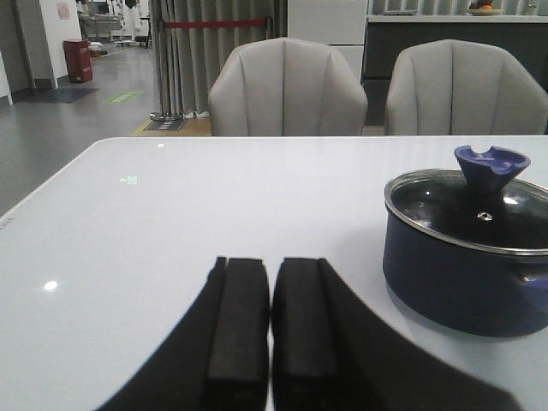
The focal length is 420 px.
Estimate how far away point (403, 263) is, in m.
0.38
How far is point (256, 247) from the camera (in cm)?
49.6
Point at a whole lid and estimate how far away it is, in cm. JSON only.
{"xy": [476, 207], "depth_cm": 36.4}
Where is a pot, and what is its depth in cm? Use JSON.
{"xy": [465, 261], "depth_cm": 32.8}
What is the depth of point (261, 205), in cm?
60.0
